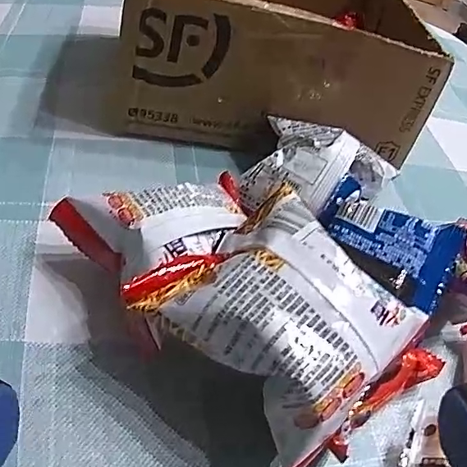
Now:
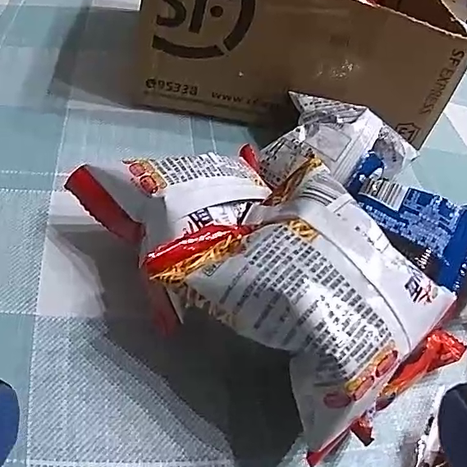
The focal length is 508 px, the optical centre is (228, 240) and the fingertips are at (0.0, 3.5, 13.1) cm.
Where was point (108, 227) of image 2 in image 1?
[90, 257]
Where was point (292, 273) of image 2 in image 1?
[259, 301]
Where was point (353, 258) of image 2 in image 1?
[318, 285]
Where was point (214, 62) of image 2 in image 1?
[193, 90]
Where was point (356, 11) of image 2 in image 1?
[330, 35]
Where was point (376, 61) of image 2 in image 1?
[353, 83]
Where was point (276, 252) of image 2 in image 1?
[244, 281]
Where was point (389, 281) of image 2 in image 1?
[354, 306]
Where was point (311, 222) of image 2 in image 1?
[277, 251]
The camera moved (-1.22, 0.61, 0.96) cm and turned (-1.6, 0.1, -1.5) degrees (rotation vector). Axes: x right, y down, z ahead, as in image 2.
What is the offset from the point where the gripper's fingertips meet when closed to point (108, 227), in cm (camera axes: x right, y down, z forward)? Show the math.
In image 1: (90, 257)
Lens distortion: too large to triangulate
Estimated depth ≈ 24.9 cm
Right of the camera = (x - centre x) · depth / focal length = (108 - 228) · 24.9 / 508 = -5.9 cm
Down from the camera = (y - centre y) · depth / focal length = (227 - 240) · 24.9 / 508 = -0.6 cm
Offset = (right, down, depth) - fingertips = (-5.9, -0.6, 24.9) - (0.0, 3.5, 13.1) = (-5.9, -4.1, 11.8) cm
Would closing now pinch that exact spot? no
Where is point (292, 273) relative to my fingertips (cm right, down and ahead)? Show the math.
In image 1: (259, 301)
Lens distortion: small
Without the rotation = (259, 301) rotated by (1.6, -0.1, 1.5) degrees = (257, 287)
Disparity in x = 257 - 292 = -35 px
Pixels from centre = 257 - 228 = 29 px
Depth = (focal length · move right - pixels from centre · move ahead) / disparity = (508 · (-1.22) - 29 · 0.96) / (-35) = (-619.76 - 27.84) / (-35) = -647.6 / (-35) = 18.5 cm
Right of the camera = (x - centre x) · depth / focal length = (292 - 228) · 18.5 / 508 = 2.3 cm
Down from the camera = (y - centre y) · depth / focal length = (273 - 240) · 18.5 / 508 = 1.2 cm
Offset = (right, down, depth) - fingertips = (2.3, 1.2, 18.5) - (0.0, 3.5, 13.1) = (2.3, -2.3, 5.4) cm
Would closing now pinch that exact spot? no
